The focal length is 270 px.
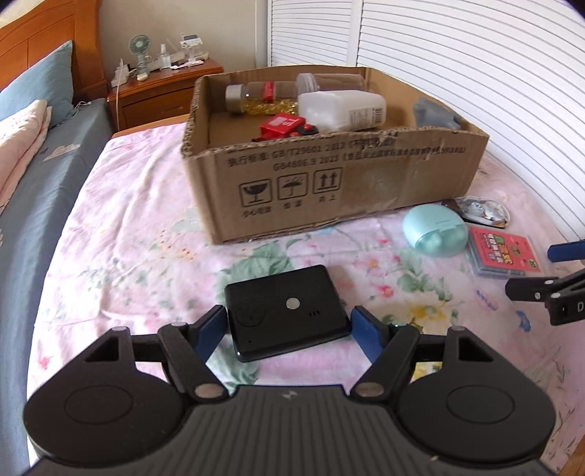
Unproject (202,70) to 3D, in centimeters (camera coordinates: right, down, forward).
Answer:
(-33.9, -67.1, 85.0)

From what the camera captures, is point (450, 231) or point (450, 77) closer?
point (450, 231)

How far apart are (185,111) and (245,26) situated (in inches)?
25.26

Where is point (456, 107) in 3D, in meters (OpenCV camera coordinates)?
(0.350, -0.292, 0.444)

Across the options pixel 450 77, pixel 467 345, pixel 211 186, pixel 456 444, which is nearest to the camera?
pixel 456 444

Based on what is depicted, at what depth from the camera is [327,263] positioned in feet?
0.617

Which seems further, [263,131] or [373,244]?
[263,131]

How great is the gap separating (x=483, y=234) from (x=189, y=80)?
3.483 feet

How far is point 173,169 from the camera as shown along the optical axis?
0.878ft

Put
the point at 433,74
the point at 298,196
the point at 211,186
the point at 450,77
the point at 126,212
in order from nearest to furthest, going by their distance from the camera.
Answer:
the point at 211,186
the point at 298,196
the point at 126,212
the point at 450,77
the point at 433,74

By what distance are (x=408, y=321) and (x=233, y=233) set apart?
0.430ft

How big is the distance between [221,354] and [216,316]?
0.097 feet

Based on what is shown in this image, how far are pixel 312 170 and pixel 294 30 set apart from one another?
3.777 ft

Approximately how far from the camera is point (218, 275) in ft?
0.590

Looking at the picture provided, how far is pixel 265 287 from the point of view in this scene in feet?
0.536

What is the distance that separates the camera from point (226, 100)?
0.975ft

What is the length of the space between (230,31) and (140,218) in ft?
4.510

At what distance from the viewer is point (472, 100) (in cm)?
40.0

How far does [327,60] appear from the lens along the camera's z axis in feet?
2.634

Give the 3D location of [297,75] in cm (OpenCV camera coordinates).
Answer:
(0.9, -23.8, 32.9)

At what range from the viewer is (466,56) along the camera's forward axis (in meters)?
0.360

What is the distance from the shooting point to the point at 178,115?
3.089 ft

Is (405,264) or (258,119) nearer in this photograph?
(405,264)
